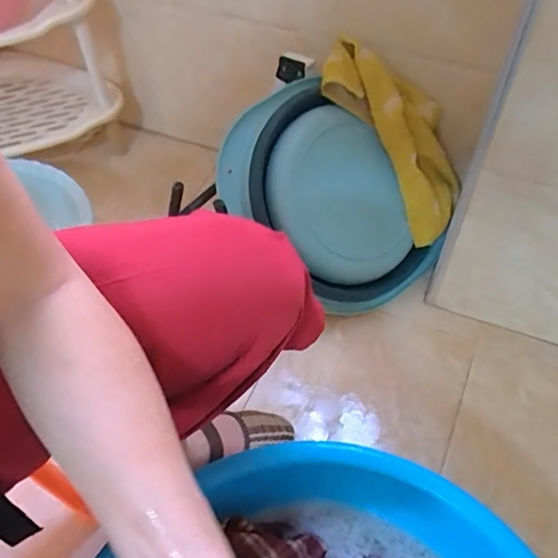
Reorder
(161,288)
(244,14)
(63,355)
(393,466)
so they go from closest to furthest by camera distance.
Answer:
(63,355), (161,288), (393,466), (244,14)

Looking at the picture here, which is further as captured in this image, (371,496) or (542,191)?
(542,191)

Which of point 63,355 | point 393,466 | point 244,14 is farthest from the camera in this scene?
point 244,14

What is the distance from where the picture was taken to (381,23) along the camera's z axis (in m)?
0.855

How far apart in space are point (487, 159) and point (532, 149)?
53 millimetres

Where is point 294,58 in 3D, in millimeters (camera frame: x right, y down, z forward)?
(24, -340, 850)

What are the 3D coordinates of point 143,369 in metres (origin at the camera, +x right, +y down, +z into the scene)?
(-0.083, 0.056, 0.320)

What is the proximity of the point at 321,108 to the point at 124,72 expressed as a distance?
504 mm

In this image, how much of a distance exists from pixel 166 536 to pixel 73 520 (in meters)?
0.481

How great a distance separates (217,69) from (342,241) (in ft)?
1.505

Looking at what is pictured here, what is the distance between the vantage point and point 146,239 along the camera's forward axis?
1.172 feet

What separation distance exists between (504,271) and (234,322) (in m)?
0.558

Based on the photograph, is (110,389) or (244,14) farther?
(244,14)

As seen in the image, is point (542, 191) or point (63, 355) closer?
point (63, 355)

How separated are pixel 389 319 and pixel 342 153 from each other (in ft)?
0.922

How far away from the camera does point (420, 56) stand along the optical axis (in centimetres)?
86.5

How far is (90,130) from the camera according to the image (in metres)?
1.165

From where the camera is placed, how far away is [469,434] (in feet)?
2.444

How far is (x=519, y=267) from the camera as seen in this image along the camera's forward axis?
76.1cm

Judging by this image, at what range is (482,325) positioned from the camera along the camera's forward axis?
33.64 inches

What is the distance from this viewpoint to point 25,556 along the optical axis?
65.2cm

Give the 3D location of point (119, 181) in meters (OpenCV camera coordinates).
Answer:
(-0.345, -0.208, 1.163)

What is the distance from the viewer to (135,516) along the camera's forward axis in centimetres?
28.4
